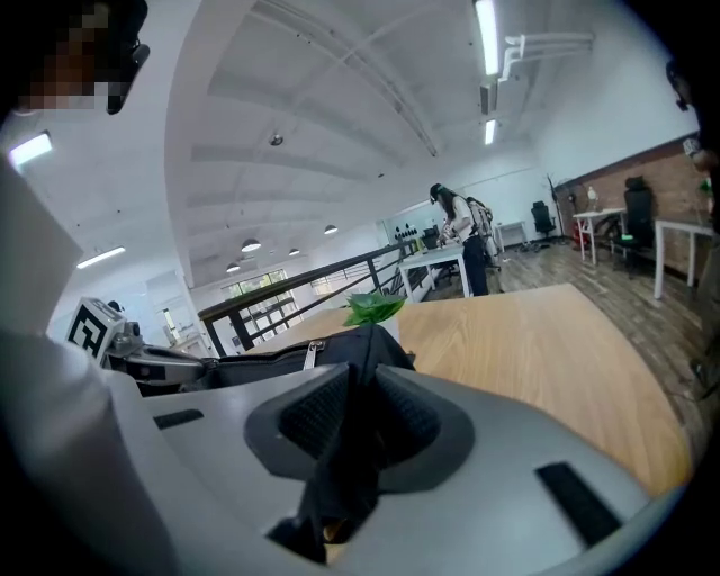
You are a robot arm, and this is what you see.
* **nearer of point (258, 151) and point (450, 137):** point (258, 151)
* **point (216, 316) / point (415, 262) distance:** 1.96 m
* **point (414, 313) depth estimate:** 0.58 m
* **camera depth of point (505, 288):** 1.96 m
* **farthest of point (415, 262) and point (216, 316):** point (415, 262)
